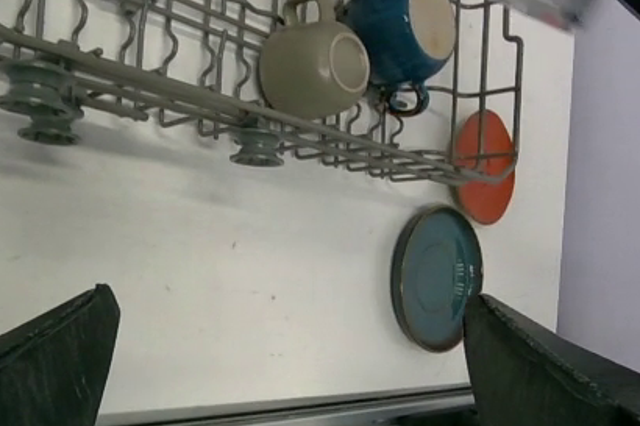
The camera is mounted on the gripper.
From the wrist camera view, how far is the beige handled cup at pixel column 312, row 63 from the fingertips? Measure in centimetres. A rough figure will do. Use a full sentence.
Measured at the fingertips, my distance to the beige handled cup at pixel column 312, row 63 is 27 cm.

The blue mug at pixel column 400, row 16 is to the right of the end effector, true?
Yes

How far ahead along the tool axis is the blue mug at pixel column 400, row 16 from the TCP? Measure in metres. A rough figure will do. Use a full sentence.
The forward offset of the blue mug at pixel column 400, row 16 from the gripper's fingertips along the gripper's pointing direction is 0.32 m.

